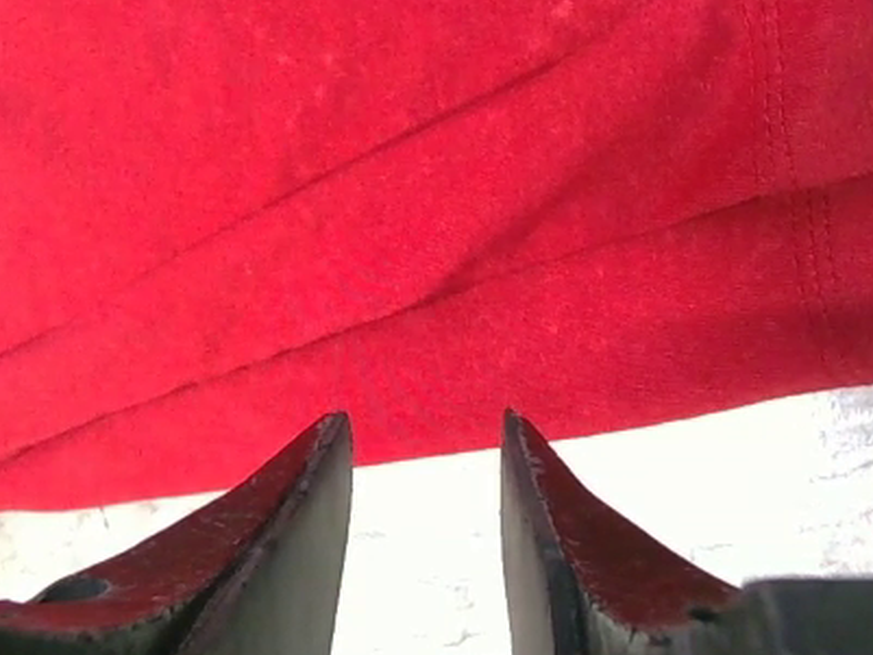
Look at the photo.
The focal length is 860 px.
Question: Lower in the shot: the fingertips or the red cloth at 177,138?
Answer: the fingertips

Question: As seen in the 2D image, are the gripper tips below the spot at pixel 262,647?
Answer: no

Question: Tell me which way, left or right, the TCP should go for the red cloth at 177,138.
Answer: left

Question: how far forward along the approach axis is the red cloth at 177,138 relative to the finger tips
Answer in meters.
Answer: 0.130

